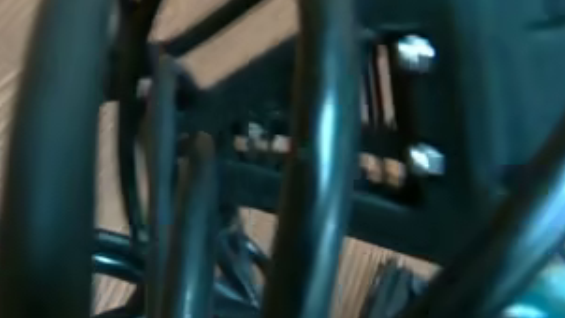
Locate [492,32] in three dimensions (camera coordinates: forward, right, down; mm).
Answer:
(117, 37, -22)

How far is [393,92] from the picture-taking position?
0.130m

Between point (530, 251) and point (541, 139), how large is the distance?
60mm

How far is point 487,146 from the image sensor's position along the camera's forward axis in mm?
119

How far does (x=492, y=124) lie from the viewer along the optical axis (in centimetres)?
11.8

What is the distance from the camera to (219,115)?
0.142m

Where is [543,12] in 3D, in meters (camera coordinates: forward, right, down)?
(0.120, 0.046, -0.026)

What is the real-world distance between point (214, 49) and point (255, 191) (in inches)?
19.54

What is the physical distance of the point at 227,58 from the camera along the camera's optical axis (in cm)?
62.1

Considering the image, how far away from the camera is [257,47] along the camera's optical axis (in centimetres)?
64.9

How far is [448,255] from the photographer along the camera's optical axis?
125 millimetres

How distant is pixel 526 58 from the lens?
11.9 cm

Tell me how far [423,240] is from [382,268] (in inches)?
18.10

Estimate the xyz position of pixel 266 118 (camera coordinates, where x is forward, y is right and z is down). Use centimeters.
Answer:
(14.1, -0.4, -0.9)

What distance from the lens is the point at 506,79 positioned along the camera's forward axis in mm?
118
